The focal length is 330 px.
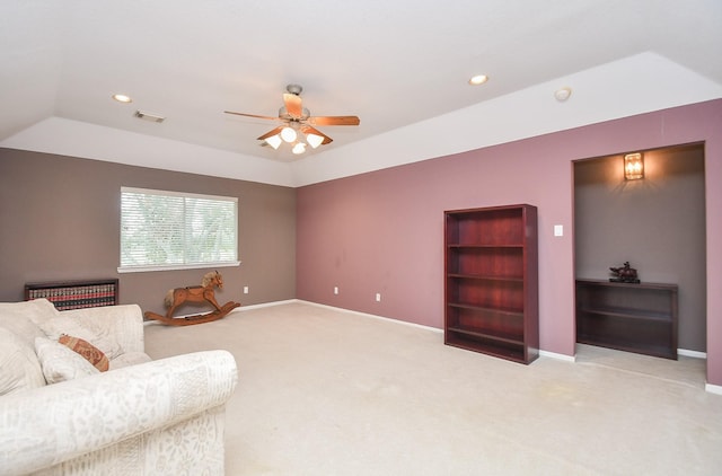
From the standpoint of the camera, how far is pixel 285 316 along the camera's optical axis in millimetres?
5449

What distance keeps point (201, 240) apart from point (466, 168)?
4.34m

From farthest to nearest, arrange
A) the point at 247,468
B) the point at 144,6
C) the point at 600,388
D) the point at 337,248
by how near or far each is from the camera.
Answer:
the point at 337,248 > the point at 600,388 > the point at 144,6 > the point at 247,468

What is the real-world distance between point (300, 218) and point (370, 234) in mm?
1921

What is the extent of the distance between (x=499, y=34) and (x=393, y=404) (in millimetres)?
2913

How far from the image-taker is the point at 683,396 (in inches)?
102

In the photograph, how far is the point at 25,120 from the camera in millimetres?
3641

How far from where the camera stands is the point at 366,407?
2441 mm

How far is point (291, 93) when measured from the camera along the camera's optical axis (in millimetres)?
3303

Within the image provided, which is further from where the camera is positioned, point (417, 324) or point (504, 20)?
point (417, 324)

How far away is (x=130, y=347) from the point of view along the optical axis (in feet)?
8.43

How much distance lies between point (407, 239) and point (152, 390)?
3.97 metres

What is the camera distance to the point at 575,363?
3.31 meters

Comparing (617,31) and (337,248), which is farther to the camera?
(337,248)

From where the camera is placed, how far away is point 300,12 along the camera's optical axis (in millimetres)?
2273

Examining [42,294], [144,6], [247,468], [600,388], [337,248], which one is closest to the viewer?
[247,468]

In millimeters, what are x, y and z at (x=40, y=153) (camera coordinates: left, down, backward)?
(4083, -1069, -4207)

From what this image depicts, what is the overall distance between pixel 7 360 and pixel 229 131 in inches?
158

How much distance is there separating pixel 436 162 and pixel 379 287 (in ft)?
6.84

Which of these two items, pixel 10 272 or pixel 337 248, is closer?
pixel 10 272

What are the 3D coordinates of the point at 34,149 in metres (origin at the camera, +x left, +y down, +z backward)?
(4.10, -1.11, -4.16)

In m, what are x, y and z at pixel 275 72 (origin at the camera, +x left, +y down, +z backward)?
(0.79, -1.53, -3.06)

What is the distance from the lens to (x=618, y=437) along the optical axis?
206cm
